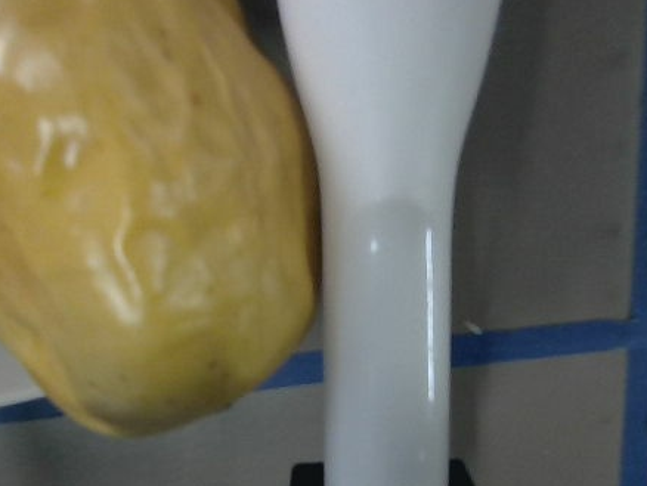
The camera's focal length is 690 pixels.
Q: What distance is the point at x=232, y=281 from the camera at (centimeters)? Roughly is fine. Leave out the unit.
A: 11
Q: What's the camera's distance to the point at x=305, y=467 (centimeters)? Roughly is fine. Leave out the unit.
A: 16
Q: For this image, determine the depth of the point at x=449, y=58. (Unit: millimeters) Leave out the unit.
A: 114
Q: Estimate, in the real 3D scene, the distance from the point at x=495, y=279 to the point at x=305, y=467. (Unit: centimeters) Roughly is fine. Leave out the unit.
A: 7
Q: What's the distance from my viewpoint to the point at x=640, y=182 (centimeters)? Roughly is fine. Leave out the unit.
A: 17
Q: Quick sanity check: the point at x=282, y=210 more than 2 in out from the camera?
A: yep
